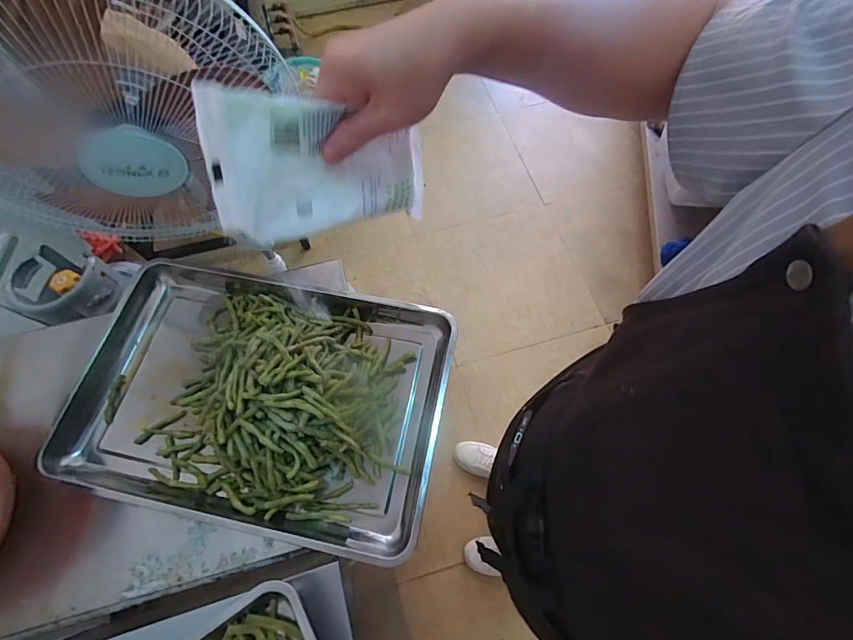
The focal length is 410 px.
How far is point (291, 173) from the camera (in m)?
0.305
